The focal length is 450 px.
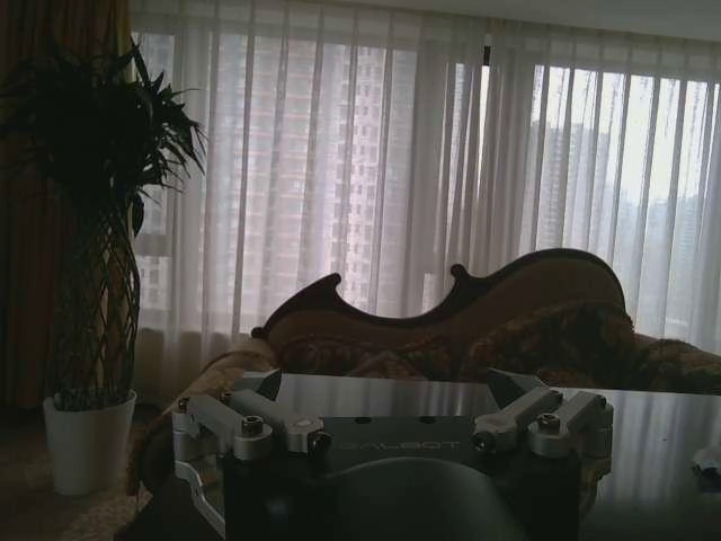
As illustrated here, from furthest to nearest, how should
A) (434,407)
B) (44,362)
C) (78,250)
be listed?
(44,362) > (78,250) > (434,407)

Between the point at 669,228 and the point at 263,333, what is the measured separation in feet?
8.109

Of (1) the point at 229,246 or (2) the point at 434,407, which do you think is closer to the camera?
(2) the point at 434,407

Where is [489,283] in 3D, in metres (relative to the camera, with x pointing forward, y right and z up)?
(1.989, 0.572, -0.031)

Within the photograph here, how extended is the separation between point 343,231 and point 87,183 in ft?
4.148

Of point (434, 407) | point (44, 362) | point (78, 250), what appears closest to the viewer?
point (434, 407)

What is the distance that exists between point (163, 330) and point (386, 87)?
1.867 m

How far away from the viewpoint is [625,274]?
2663 mm

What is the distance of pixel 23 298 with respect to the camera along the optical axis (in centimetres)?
224.5

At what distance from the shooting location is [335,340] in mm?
1748

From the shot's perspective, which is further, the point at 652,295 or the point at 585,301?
the point at 652,295

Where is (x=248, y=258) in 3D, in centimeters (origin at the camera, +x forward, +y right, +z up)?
(248.9, -63.5, 10.0)

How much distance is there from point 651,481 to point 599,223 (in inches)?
99.58

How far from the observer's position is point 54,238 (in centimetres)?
224.5

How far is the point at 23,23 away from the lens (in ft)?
7.087

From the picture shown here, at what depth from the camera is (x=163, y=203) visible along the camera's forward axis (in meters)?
2.480

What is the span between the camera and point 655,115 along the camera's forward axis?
2.634 m

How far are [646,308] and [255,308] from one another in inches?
91.85

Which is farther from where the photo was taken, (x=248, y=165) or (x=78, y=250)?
(x=248, y=165)

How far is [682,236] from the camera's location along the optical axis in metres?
2.678

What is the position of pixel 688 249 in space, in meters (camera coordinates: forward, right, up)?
(2.684, 1.997, 0.164)

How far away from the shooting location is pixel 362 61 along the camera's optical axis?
2469mm

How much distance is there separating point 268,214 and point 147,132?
2.878 ft
